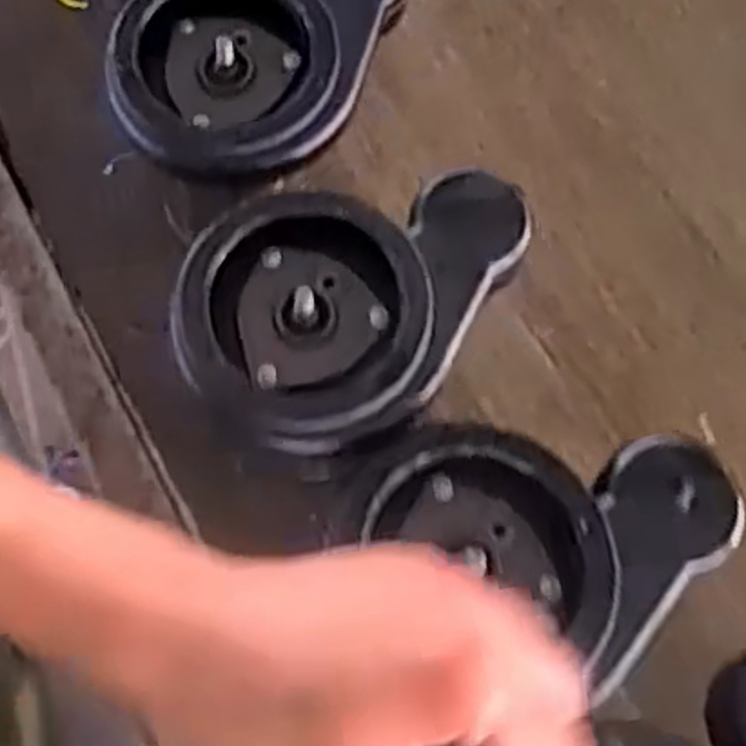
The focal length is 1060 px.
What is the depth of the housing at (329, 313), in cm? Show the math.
Edges: (179, 270), (515, 268)
Actual size ≈ 15.0 cm
Size in pixels = √((515 − 179)² + (270 − 268)²) = 336 px
Distance from the camera = focal length × actual size / size in pixels = 1060 × 15.0 / 336 = 47.3 cm
